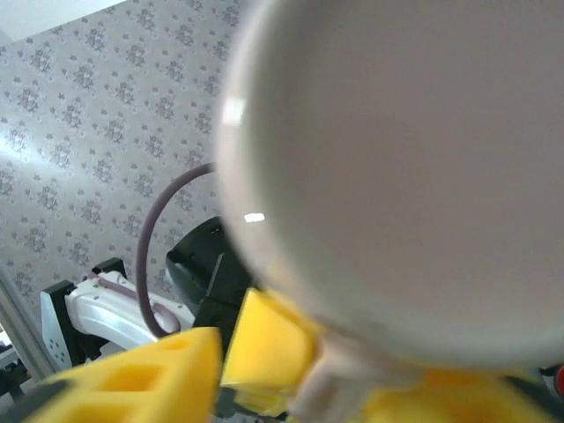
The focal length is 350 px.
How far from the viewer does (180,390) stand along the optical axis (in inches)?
2.50

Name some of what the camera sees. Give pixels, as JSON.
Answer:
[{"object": "handle", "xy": [344, 392]}]

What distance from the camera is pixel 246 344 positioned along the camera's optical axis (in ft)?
0.375

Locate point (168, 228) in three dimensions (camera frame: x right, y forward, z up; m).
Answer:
(-0.236, 0.710, -0.035)

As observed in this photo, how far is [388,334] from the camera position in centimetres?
3.9

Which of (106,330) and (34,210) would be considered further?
(34,210)

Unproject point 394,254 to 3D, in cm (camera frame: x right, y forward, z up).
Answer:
(1.3, 4.0, -0.5)

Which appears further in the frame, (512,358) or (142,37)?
(142,37)

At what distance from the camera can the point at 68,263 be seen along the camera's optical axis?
0.679 metres

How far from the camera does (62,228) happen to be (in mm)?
681

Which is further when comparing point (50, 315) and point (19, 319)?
point (19, 319)

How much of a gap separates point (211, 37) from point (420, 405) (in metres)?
0.853

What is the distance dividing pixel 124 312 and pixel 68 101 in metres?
0.557

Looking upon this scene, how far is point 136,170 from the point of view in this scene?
71.7 cm

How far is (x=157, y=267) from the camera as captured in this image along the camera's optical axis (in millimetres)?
694

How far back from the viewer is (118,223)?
2.305 feet

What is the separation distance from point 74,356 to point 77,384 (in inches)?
16.53

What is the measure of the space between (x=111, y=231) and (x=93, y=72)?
336 millimetres
